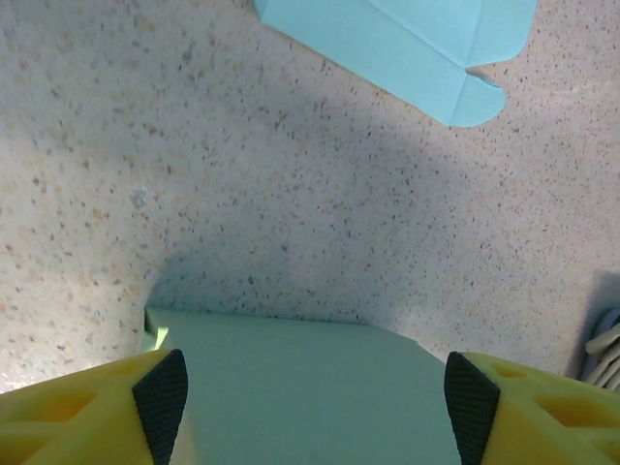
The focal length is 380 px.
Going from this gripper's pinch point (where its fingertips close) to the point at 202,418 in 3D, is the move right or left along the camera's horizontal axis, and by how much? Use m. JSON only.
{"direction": "left", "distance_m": 0.032}

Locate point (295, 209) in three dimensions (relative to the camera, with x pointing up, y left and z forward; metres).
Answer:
(0.013, 0.008, 0.218)

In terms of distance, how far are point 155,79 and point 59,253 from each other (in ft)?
0.29

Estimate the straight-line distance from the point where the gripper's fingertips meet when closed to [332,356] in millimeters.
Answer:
93

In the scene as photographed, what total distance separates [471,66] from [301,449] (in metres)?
0.26

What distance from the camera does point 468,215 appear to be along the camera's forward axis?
0.952ft

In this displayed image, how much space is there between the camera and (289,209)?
0.710 feet

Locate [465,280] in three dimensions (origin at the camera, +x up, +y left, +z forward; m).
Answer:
(-0.039, -0.124, 0.300)

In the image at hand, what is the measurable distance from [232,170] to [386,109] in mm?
108

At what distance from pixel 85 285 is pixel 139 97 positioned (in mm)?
90

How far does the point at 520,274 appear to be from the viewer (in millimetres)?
336

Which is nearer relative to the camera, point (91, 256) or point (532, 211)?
point (91, 256)

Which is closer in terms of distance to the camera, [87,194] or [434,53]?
[87,194]

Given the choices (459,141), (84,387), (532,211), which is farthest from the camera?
(532,211)

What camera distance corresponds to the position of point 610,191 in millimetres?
390

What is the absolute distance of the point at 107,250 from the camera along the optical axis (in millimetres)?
175

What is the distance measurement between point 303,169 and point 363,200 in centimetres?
4.7

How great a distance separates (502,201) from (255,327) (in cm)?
23.0

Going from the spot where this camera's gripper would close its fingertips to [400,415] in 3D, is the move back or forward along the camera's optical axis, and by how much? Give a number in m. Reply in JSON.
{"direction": "forward", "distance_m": 0.050}

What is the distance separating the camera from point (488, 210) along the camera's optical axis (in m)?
0.30

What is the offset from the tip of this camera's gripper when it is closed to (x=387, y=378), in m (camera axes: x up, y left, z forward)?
(-0.033, -0.034, 0.079)

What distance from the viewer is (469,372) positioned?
8.0 centimetres

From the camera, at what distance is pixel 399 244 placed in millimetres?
261

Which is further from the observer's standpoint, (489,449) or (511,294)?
(511,294)

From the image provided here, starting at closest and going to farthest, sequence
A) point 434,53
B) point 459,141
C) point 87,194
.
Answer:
point 87,194 → point 434,53 → point 459,141

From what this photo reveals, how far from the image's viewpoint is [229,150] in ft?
0.64

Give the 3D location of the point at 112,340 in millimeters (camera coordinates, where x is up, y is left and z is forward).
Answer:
(-53, 96, 182)
